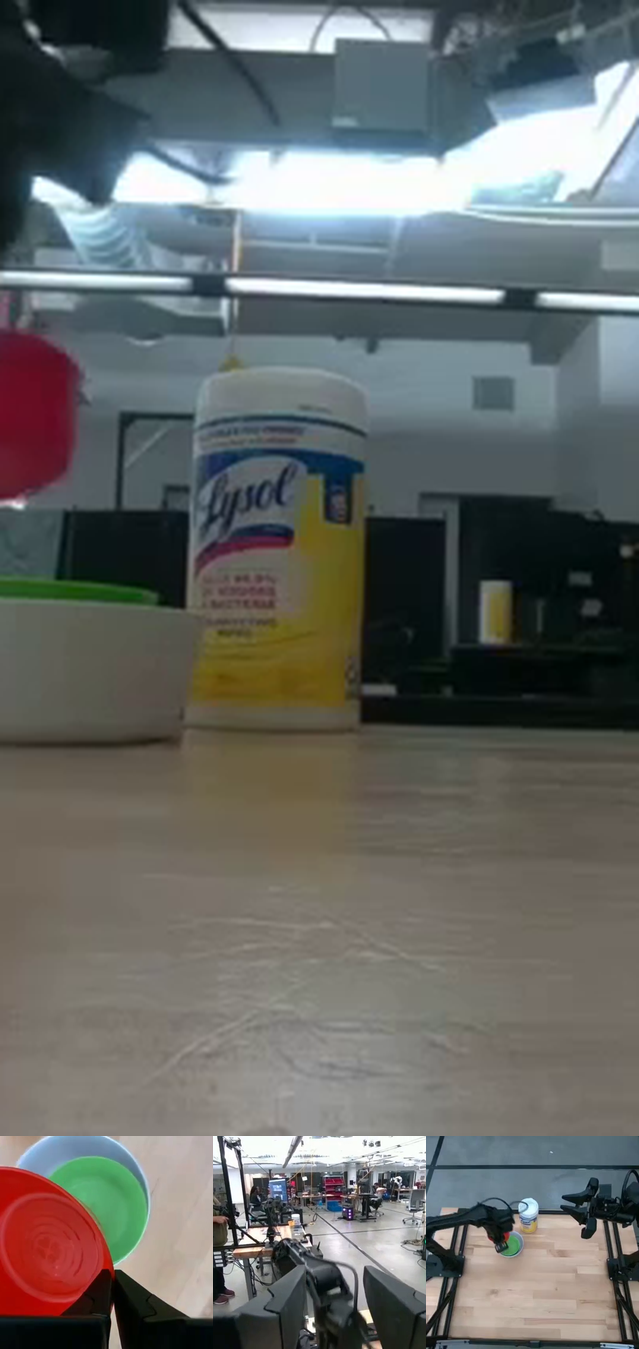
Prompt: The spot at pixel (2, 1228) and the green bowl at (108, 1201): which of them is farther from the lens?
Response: The green bowl at (108, 1201).

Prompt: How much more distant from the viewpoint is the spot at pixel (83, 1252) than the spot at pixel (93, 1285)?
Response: 5 cm.

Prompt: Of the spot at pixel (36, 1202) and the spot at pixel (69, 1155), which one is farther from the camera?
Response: The spot at pixel (69, 1155).

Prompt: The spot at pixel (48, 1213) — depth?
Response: 13 cm.

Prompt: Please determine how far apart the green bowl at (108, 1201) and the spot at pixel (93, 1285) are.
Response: 18 cm.

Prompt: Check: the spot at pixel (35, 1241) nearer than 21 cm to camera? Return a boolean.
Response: True

